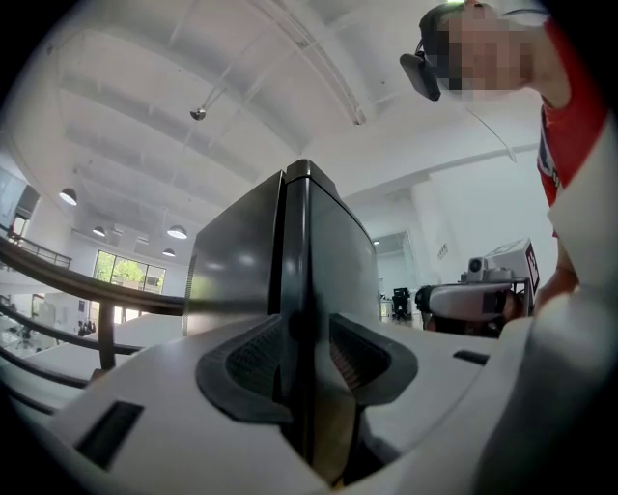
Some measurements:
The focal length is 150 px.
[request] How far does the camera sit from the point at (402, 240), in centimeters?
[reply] 348.0 centimeters
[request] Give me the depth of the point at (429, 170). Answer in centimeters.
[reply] 119.9 centimeters
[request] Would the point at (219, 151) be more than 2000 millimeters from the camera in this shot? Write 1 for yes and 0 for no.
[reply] 1
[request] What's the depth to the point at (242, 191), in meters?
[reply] 3.753 meters
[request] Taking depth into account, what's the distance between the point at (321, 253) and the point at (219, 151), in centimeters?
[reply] 370.1 centimeters
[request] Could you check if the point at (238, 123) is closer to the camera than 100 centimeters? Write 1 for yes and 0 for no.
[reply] 0
